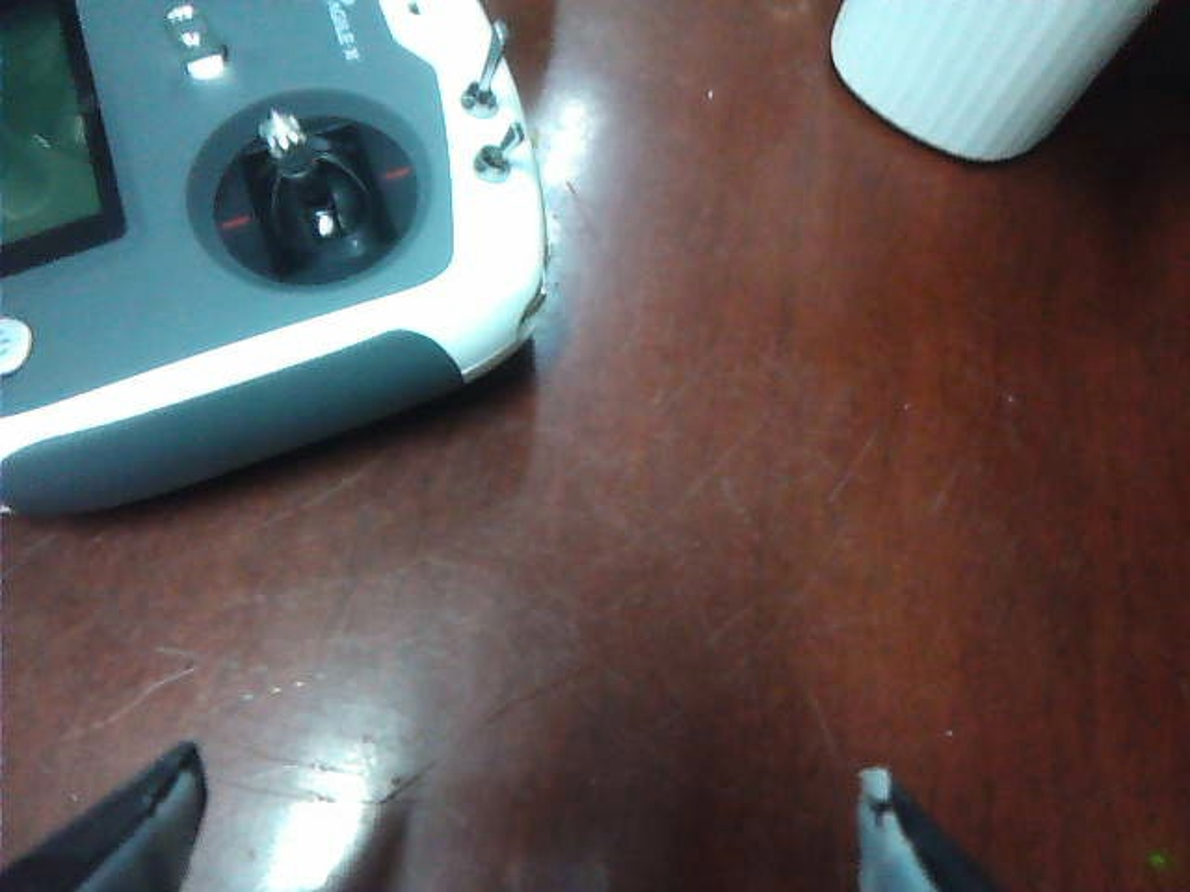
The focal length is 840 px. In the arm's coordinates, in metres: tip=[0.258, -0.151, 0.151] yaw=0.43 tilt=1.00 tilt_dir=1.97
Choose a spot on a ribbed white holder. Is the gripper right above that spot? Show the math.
Ribbed white holder: at (973, 75)
Where the gripper would land: (543, 845)
Error right in the picture ≈ 0.124 m
Error up in the picture ≈ 0.219 m
Picture right, in the arm's axes = (cos(yaw), sin(yaw)) = (cos(0.43), sin(0.43)) = (0.909, 0.417)
Picture up, in the arm's axes = (-sin(yaw), cos(yaw)) = (-0.417, 0.909)
Move = error right * picture right + error up * picture up = 0.124 * (0.909, 0.417) + 0.219 * (-0.417, 0.909) = (0.021, 0.251) m
New position = tip + move = (0.258, -0.151) + (0.021, 0.251) = (0.279, 0.100) m
Distance to move = sqrt(0.021^2 + 0.251^2) = 0.252 m
Lined up (within 0.02 m)? 0.252 >= 0.02, so no
